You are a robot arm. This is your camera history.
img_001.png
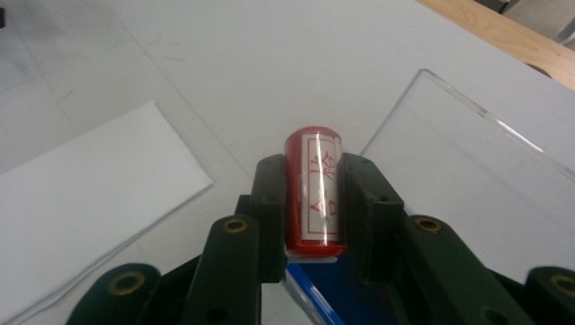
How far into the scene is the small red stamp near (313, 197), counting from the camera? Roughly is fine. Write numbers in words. nine centimetres
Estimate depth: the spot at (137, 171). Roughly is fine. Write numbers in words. twenty-three centimetres
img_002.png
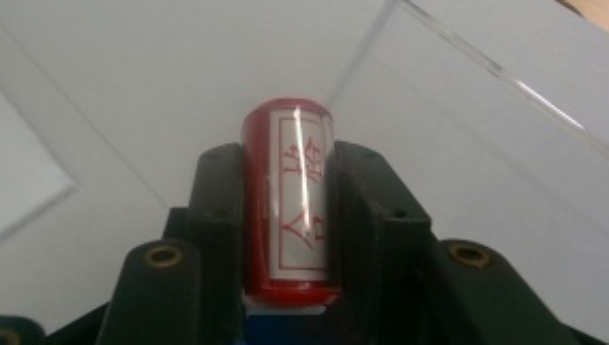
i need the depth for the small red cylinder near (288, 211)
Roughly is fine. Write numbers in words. nine centimetres
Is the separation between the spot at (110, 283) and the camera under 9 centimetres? no
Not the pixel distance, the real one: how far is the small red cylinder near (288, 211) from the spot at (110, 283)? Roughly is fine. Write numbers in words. thirteen centimetres
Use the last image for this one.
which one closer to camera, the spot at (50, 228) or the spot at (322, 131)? the spot at (322, 131)
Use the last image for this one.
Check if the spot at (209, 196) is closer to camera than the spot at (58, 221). yes
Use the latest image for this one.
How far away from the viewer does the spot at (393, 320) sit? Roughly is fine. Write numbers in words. eight centimetres
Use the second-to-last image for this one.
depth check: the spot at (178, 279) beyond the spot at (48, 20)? no
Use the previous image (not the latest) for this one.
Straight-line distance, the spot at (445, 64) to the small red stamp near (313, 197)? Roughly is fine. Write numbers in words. twenty-nine centimetres
